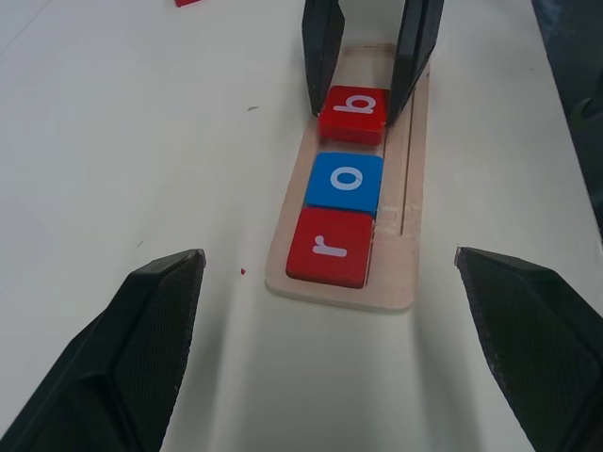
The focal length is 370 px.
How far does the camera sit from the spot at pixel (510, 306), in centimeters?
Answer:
about 7.9 cm
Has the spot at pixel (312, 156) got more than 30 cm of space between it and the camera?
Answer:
no
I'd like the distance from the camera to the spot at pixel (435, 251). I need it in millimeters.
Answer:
about 142 mm
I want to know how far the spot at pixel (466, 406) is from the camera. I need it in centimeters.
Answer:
about 11.4 cm
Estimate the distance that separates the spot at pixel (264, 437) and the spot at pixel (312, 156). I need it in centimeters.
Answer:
about 11.3 cm
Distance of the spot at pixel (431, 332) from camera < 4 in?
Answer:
no
